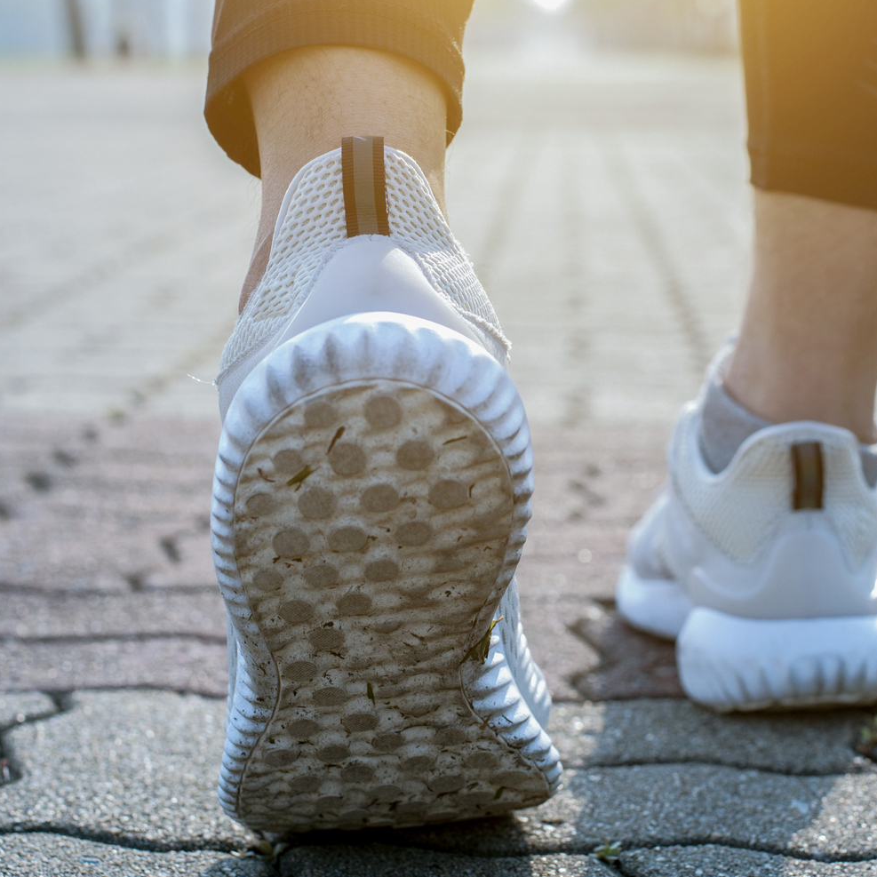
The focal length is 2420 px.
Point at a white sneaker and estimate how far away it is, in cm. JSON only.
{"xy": [376, 522], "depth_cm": 69.4}
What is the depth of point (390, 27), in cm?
76.4
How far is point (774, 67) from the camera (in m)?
0.89
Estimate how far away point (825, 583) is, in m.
0.90
